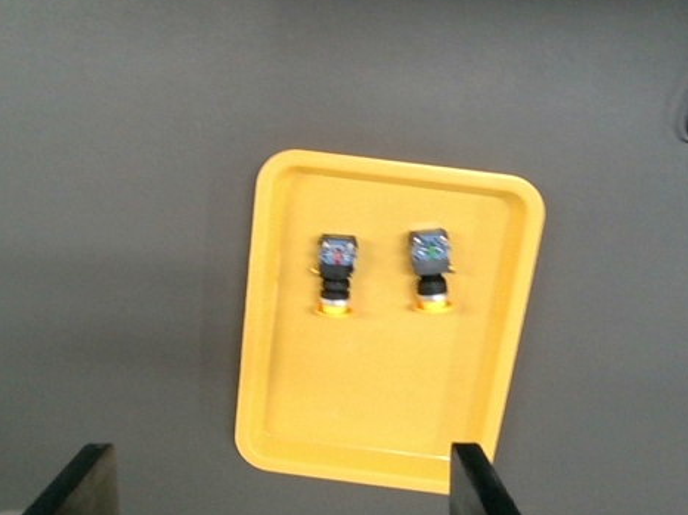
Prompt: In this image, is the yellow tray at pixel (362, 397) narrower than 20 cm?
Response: No

